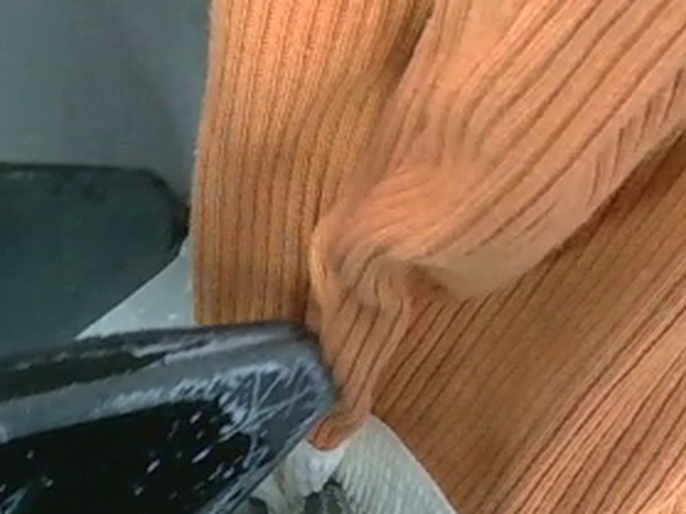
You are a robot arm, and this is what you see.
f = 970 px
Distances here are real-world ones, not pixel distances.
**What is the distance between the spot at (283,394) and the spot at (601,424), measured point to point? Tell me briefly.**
roughly 3.5 cm

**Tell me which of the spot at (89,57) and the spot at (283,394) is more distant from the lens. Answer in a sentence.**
The spot at (89,57) is the farther one.

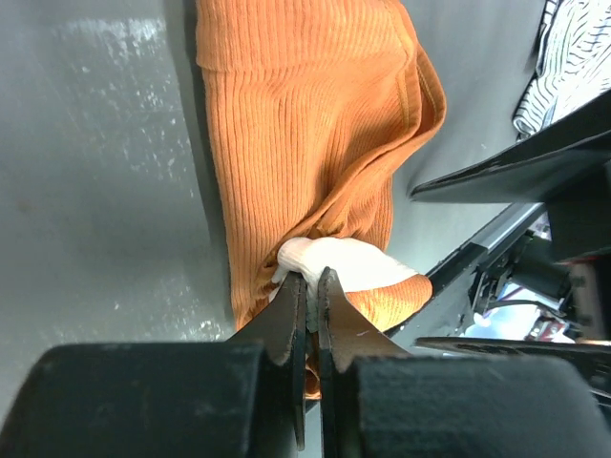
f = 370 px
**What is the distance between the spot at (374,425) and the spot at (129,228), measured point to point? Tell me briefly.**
roughly 9.7 cm

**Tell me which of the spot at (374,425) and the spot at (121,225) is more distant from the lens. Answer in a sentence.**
The spot at (121,225) is the farther one.

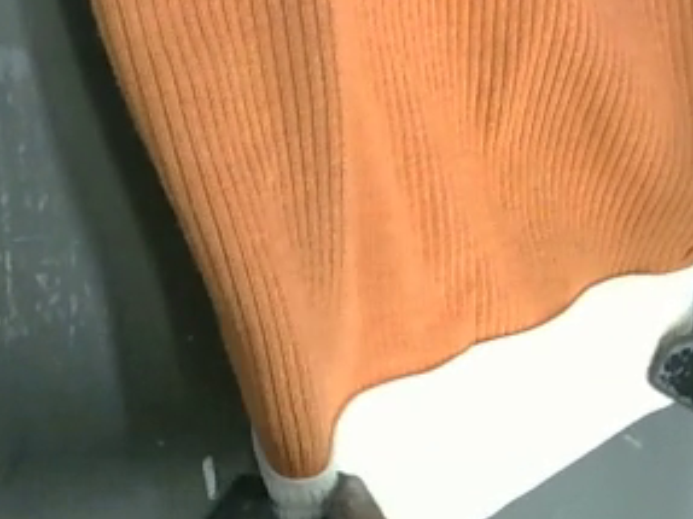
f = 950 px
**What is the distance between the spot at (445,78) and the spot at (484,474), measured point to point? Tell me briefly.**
roughly 7.5 cm

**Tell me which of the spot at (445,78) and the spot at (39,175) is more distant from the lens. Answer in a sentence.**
The spot at (445,78) is the farther one.

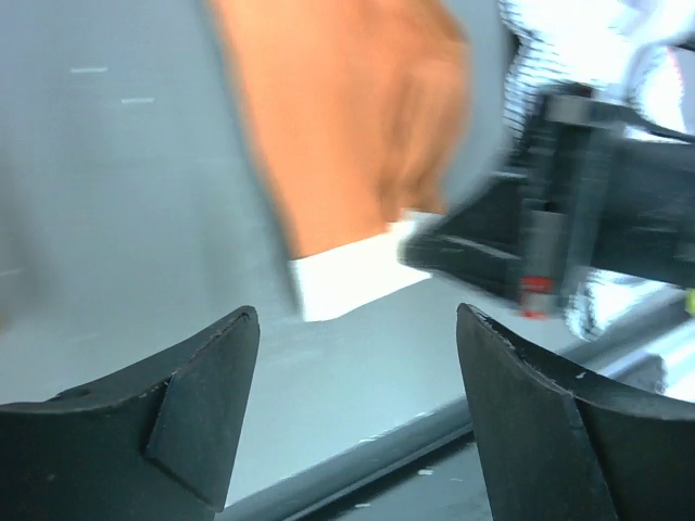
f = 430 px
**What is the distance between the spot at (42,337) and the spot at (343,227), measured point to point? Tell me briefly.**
roughly 14.9 cm

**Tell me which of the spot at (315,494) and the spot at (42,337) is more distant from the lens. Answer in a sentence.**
The spot at (315,494) is the farther one.

